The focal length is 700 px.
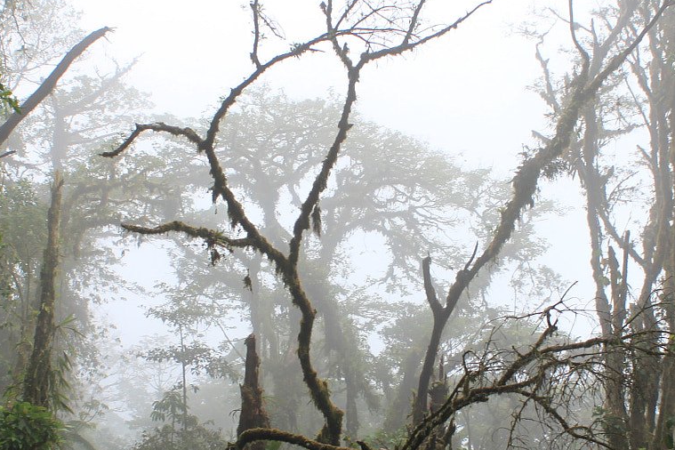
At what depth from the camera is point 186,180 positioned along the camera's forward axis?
1145 inches

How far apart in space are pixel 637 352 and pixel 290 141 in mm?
24087

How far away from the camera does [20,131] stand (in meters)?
27.3

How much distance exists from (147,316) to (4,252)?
426 inches

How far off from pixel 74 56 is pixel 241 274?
53.1ft

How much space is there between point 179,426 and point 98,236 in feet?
31.4

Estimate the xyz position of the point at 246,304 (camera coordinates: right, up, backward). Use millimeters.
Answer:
(-3759, -3368, -28901)

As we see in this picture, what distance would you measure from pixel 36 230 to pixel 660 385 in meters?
14.3

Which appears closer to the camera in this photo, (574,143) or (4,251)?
(4,251)

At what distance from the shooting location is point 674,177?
57.9 feet

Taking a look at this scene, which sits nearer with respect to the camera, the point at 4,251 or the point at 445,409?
the point at 445,409

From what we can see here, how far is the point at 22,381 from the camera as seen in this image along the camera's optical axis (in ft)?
37.1

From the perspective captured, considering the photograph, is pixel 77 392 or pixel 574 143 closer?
pixel 574 143

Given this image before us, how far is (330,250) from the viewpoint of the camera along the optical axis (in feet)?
97.6

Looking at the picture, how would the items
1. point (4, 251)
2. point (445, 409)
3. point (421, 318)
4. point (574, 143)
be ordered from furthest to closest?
point (421, 318), point (574, 143), point (4, 251), point (445, 409)

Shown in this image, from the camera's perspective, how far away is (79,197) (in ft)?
69.7

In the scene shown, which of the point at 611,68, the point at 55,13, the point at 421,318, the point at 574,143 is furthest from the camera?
the point at 421,318

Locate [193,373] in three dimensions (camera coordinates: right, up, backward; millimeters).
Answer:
(-4722, -4927, -22663)

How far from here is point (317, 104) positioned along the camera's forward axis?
2949 centimetres

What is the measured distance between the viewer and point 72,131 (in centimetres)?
3031

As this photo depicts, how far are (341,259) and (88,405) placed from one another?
38.2 ft

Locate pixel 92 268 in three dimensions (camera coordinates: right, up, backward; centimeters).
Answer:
(-946, -174, -2714)

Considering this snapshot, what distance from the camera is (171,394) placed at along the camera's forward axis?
55.0 ft
